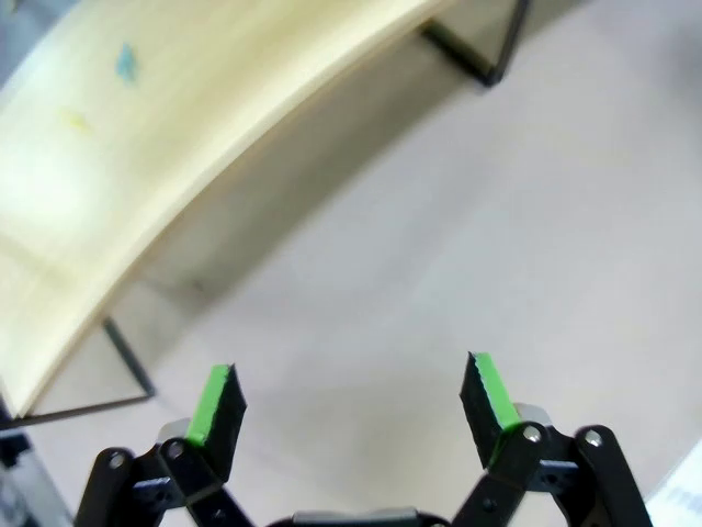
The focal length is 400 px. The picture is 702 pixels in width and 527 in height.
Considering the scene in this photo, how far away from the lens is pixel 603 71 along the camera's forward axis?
30.9 cm

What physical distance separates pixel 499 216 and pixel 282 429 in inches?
9.80

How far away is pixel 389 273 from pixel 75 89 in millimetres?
263

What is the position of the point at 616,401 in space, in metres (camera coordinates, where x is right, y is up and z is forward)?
(0.229, -0.114, 0.277)

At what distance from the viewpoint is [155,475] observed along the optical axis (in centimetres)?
8.5

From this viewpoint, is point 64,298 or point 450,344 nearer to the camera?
point 64,298

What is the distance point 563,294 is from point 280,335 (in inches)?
9.23

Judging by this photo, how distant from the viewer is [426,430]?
295 millimetres

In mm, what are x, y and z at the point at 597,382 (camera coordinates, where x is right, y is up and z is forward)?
(206, -95, 282)

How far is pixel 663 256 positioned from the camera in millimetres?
286

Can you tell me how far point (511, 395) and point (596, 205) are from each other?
0.583 ft

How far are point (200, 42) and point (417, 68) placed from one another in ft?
0.717

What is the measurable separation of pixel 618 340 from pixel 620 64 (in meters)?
0.281

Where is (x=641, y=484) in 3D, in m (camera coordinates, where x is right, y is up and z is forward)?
(0.270, -0.201, 0.261)

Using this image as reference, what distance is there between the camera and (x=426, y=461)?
0.292 m

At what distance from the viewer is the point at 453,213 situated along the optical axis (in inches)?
12.27

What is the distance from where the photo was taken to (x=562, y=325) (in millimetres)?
292

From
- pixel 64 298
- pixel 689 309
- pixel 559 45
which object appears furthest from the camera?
pixel 559 45

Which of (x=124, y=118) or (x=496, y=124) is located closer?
(x=124, y=118)

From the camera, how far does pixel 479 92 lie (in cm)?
32.0

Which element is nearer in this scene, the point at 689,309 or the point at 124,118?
the point at 124,118

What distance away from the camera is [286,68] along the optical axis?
16.3 centimetres

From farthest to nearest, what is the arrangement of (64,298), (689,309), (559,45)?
(559,45)
(689,309)
(64,298)
